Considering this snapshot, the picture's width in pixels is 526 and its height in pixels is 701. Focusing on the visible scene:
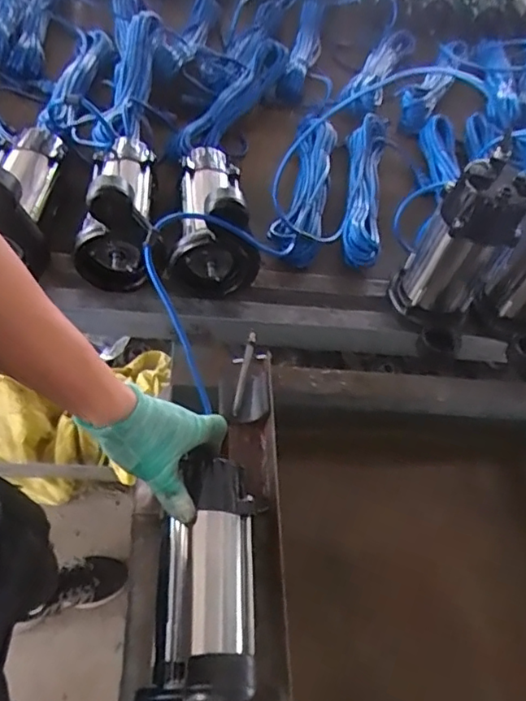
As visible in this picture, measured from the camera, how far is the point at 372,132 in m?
1.07

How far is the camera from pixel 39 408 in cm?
136.7

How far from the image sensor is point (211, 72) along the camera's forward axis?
1.09 metres

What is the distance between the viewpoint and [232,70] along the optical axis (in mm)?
1093

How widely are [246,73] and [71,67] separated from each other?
311 millimetres

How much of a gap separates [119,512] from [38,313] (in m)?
1.03

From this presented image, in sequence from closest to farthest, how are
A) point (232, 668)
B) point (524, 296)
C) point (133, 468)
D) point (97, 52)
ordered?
point (232, 668) → point (133, 468) → point (524, 296) → point (97, 52)

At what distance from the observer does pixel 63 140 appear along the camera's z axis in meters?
0.87

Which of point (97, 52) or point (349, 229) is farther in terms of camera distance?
point (97, 52)

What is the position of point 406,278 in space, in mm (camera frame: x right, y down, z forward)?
(204, -103, 840)

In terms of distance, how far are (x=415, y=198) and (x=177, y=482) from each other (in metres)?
0.63

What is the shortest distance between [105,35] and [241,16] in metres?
0.29

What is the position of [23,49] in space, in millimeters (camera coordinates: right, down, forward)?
(-421, -530, 1021)

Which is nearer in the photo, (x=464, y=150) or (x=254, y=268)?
(x=254, y=268)

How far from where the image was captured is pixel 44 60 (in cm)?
103.4

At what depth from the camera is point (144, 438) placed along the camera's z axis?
49.8 centimetres

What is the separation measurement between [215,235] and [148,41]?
50.7 cm

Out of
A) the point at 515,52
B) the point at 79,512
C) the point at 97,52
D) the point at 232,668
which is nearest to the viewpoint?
the point at 232,668

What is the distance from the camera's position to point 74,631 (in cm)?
122.0

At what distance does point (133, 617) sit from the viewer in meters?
0.55

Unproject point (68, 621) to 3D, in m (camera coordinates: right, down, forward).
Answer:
(-0.426, 0.596, 1.227)

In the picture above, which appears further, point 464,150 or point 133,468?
point 464,150

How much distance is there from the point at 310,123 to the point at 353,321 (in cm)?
40.6
